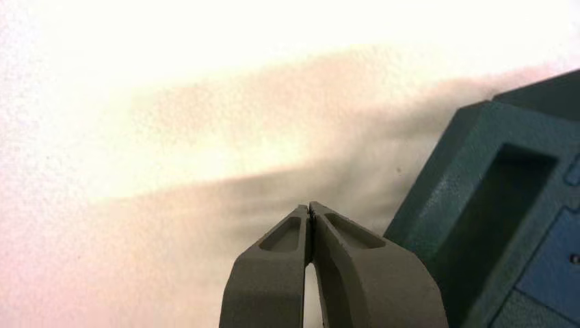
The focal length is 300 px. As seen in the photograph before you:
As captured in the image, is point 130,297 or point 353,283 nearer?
point 353,283

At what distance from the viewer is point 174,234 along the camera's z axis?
199 mm

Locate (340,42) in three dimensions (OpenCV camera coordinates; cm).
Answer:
(3.3, -8.0, 19.0)

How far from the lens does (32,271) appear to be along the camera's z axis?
20.6cm

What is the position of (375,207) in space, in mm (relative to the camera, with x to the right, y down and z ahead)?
(57, 28, 195)

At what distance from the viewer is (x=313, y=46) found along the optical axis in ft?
0.626

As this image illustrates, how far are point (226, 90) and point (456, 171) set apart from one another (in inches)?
5.55

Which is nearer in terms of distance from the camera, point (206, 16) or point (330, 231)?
point (330, 231)

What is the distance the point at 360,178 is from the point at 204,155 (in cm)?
10.4

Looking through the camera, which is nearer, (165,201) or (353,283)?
(353,283)

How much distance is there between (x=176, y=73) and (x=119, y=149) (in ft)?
0.212

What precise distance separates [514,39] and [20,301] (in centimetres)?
37.9

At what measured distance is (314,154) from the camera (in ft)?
0.635

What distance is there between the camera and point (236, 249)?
0.198 metres

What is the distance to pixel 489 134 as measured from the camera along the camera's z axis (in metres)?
0.121

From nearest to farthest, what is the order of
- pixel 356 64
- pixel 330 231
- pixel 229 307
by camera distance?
pixel 229 307 → pixel 330 231 → pixel 356 64

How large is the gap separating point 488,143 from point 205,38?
17.2cm

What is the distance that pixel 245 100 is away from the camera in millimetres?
193

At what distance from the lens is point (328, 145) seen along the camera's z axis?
193 mm

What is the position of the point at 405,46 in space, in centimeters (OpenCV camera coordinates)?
(7.5, -7.7, 19.0)

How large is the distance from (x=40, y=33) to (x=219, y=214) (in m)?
0.173

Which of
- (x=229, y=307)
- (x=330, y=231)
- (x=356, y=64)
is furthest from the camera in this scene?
(x=356, y=64)

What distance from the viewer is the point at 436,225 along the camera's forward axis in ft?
0.402
